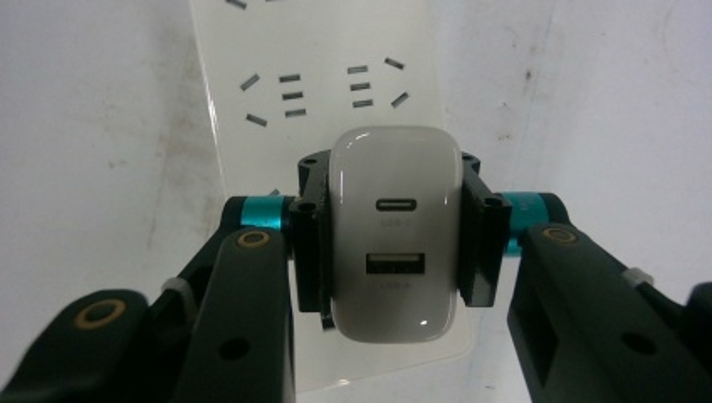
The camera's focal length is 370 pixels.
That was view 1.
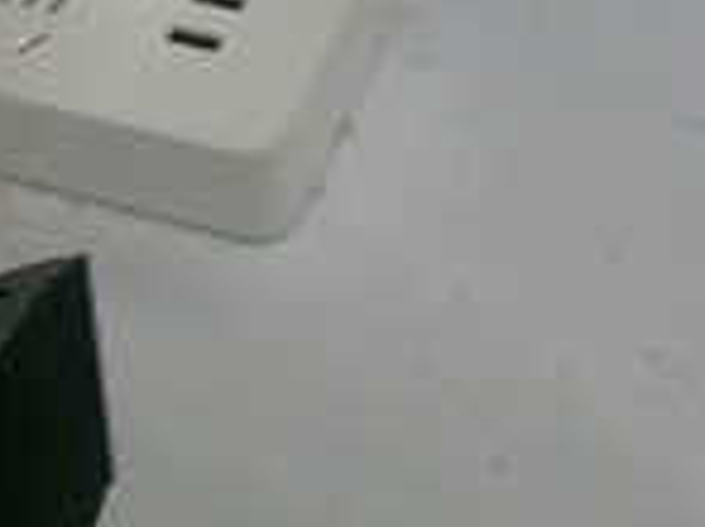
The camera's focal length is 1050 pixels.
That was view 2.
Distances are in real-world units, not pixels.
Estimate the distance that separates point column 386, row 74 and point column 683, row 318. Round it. 10 centimeters
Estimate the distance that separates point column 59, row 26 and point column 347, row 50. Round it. 6 centimeters
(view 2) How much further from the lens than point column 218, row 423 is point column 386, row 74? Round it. 6 centimeters
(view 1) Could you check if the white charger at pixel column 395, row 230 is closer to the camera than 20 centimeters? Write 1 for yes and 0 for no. 1
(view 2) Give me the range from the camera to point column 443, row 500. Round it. 20 centimeters
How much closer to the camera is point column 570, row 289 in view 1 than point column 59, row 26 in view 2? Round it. 18 centimeters
